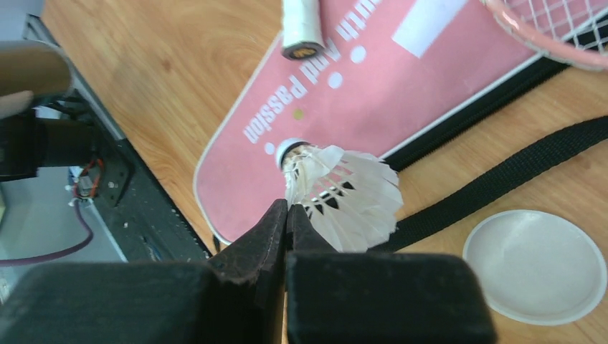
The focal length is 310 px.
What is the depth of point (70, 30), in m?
0.47
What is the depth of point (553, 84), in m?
0.17
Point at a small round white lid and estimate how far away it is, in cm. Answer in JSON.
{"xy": [535, 259], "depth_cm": 17.7}
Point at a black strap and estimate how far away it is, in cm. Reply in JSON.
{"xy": [577, 137], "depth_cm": 15.7}
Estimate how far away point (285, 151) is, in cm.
19.2
